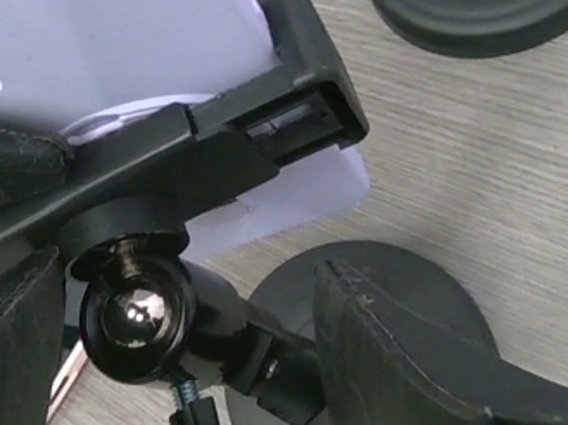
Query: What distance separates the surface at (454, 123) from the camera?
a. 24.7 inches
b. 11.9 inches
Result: b.
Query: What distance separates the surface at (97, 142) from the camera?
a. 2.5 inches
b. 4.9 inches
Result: b.
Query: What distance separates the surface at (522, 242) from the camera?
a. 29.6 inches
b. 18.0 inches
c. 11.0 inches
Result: c.
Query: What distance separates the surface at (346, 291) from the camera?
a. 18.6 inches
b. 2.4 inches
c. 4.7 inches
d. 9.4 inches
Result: c.
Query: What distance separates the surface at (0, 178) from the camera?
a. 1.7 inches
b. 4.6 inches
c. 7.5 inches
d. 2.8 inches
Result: b.
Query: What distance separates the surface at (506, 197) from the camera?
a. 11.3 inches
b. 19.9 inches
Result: a.
